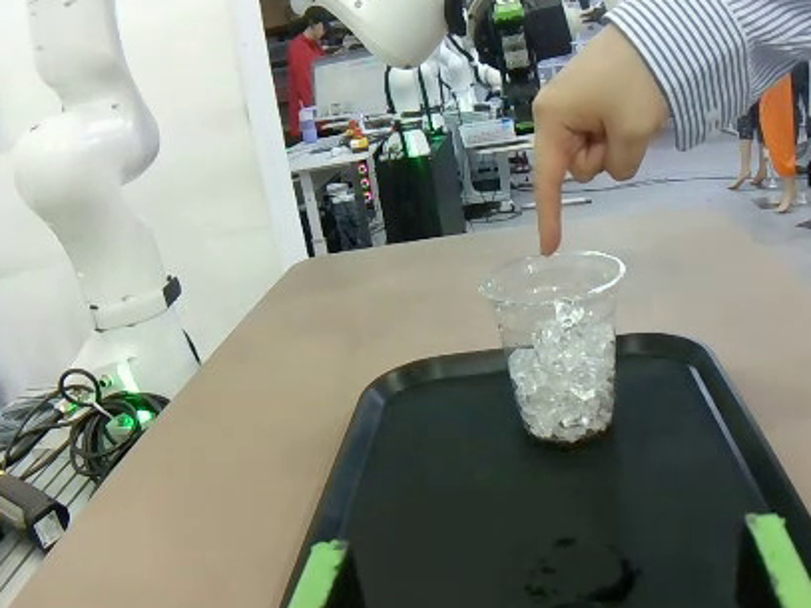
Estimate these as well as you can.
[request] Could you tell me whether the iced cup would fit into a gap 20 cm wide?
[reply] yes
